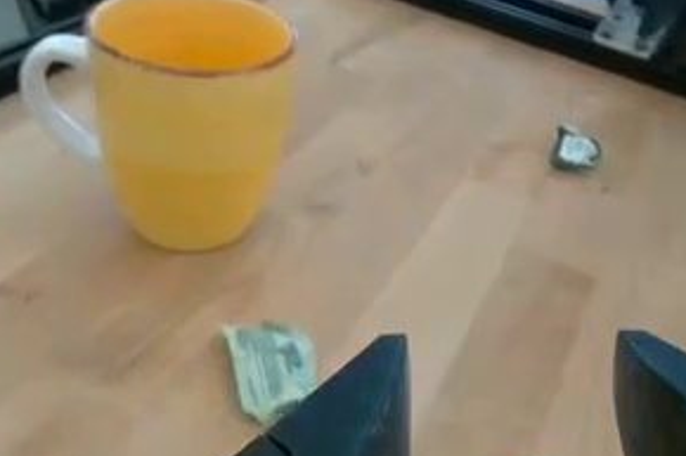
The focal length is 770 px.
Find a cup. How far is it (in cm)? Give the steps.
Location: (176, 124)
Opposite edges: (100, 3), (269, 188)
Span in the image = √((269 - 100)² + (188 - 3)²) = 251 px
Physical span ≈ 10.8 cm
Distance from the camera = focal length · physical span / span in the image = 770 · 10.8 / 251 = 33.1 cm
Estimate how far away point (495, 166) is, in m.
0.49
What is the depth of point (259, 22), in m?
0.35
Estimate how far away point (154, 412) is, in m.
0.29
